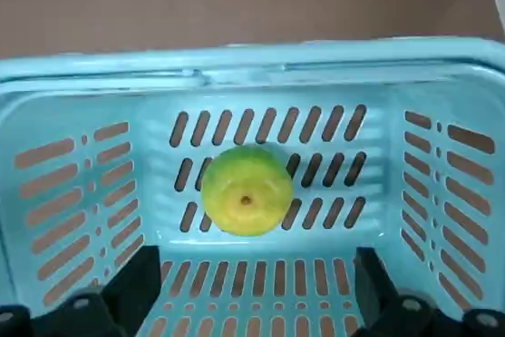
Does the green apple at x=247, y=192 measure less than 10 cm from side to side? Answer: yes
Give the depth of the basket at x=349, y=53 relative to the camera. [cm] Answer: The camera is 15.7 cm from the basket at x=349, y=53.
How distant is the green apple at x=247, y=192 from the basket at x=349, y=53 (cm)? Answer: My estimate is 17.0 cm.
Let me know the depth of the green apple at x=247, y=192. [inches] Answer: Close to 11.6 in.
